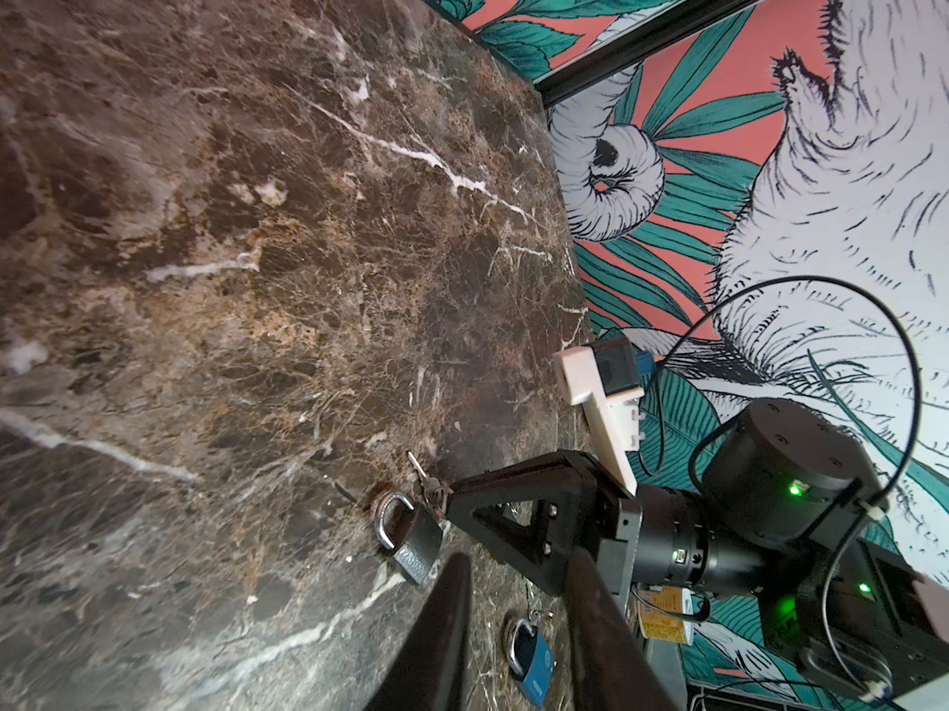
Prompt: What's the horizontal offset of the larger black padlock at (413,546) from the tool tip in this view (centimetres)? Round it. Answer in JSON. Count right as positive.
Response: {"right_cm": -5}

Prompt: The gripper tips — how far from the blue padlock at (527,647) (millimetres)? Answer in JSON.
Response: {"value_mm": 276}

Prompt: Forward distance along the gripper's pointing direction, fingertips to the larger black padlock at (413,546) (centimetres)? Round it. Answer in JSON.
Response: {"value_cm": 9}

